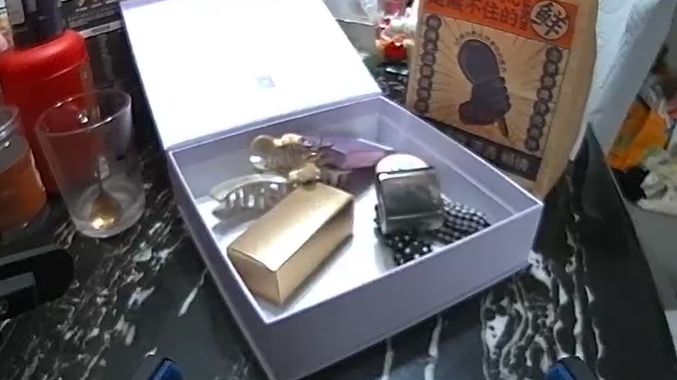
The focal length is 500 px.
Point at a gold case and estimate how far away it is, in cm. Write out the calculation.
Location: (293, 246)
Edges: (268, 211), (323, 265)
Size in the image = √((323 - 268)² + (265 - 211)²) = 77 px
True size ≈ 5.6 cm
Depth = focal length · true size / size in the image = 500 · 5.6 / 77 = 36.4 cm
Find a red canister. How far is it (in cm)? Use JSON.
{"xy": [44, 87], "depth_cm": 38.5}
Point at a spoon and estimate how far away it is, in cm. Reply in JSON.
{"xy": [93, 164], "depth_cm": 35.7}
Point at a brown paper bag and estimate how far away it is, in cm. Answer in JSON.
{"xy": [498, 54], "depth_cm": 40.5}
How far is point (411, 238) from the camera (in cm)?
37.0
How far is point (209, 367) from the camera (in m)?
0.306
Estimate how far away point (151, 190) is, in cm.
46.1
